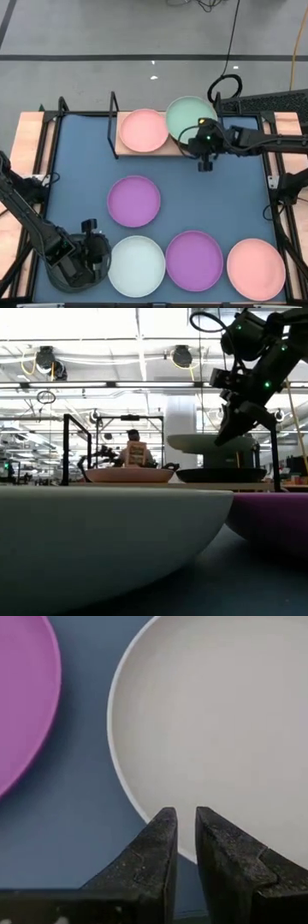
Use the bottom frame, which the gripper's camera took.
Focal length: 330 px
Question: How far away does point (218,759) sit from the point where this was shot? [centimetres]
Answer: 20.1 centimetres.

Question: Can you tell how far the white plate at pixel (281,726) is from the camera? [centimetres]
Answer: 20.6 centimetres.

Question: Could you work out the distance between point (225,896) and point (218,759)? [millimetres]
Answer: 133 millimetres.

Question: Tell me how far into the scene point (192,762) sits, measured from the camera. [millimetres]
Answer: 200 millimetres.

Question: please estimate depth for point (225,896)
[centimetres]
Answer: 7.4 centimetres.

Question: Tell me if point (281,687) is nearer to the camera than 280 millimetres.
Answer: Yes.

